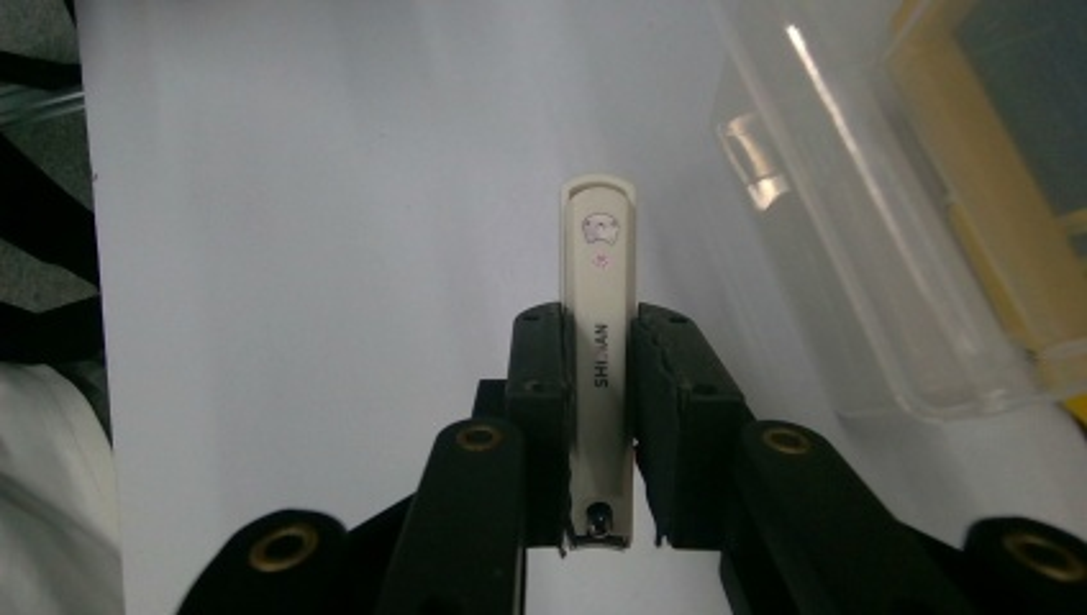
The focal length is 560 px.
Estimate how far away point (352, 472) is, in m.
0.202
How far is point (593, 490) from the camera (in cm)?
9.1
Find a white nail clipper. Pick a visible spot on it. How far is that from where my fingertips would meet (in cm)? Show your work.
Where the fingertips would meet: at (586, 339), depth: about 11.2 cm
White nail clipper: at (598, 196), depth: about 9.0 cm
Forward = object depth - fingertip depth = 9.0 - 11.2 = -2.2 cm
Right of the fingertips: about 0.0 cm
Down from the fingertips: about -2.4 cm
Straight-line distance = sqrt(forward^2 + right^2 + down^2) = sqrt((-2.2)^2 + 0.0^2 + (-2.4)^2) = 3.3 cm
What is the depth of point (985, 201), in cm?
18.6
